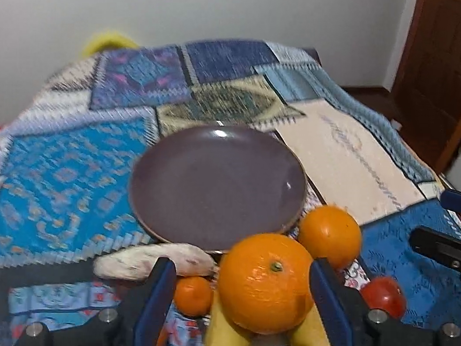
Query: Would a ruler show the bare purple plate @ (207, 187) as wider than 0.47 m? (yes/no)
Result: no
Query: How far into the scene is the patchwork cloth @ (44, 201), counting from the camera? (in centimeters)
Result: 25.4 cm
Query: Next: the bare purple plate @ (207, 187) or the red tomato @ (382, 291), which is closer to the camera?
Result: the red tomato
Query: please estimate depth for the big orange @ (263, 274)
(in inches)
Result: 6.0 in
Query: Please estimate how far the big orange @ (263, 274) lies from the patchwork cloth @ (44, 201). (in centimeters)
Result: 26.9 cm
